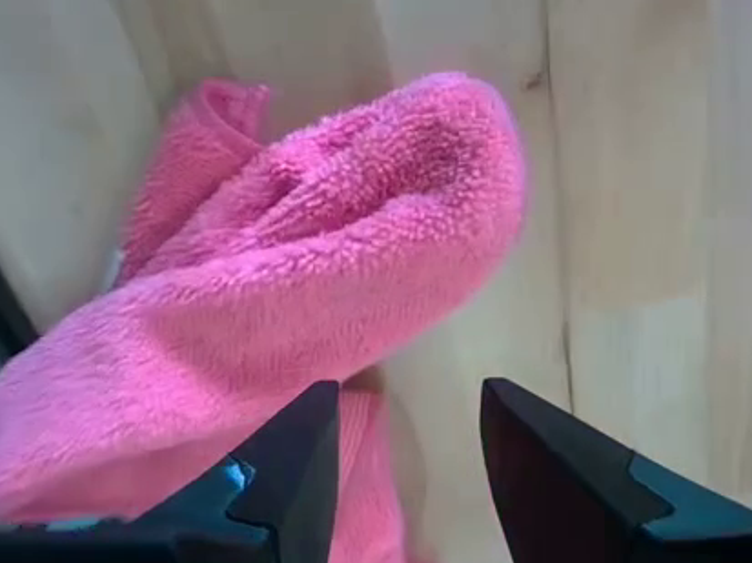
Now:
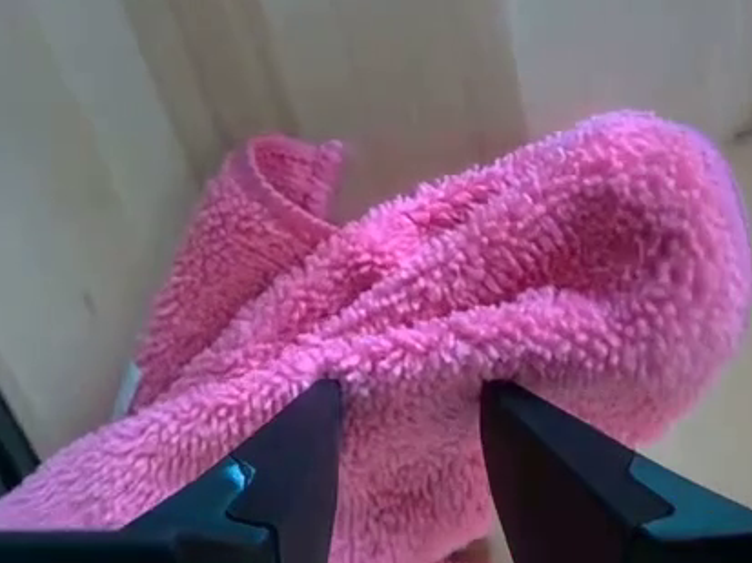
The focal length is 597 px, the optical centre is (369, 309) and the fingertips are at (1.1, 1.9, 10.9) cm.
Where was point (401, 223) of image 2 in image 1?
[309, 144]
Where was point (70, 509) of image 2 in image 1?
[84, 351]
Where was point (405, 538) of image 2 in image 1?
[317, 370]
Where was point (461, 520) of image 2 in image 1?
[355, 357]
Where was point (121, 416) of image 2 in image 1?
[110, 287]
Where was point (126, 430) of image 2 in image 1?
[121, 299]
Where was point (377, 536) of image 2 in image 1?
[297, 369]
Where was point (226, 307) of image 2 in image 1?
[188, 203]
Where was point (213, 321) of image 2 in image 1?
[179, 214]
